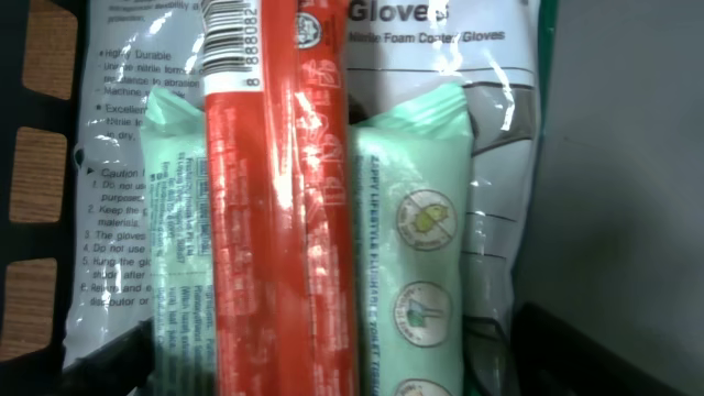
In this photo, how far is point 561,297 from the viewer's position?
94 mm

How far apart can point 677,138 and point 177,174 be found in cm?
12.3

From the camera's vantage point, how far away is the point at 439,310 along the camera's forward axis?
7.2 cm

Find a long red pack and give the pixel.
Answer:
(284, 220)

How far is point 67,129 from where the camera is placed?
4.07 inches

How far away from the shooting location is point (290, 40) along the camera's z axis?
71mm

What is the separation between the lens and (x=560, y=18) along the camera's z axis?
0.10 meters

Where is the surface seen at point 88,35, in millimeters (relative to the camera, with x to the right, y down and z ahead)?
(-78, -48, 105)

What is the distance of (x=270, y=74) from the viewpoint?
0.233ft

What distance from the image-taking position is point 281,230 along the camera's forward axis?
0.227 ft

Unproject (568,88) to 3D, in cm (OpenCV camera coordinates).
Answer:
(5.8, -3.0, 9.5)

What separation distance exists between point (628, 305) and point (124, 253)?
137 millimetres

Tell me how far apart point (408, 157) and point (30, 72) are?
0.10 meters

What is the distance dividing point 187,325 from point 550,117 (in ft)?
0.34

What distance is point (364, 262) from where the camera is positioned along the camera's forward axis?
73 millimetres

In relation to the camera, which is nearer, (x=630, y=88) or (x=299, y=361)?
(x=299, y=361)

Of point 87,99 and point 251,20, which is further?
point 87,99
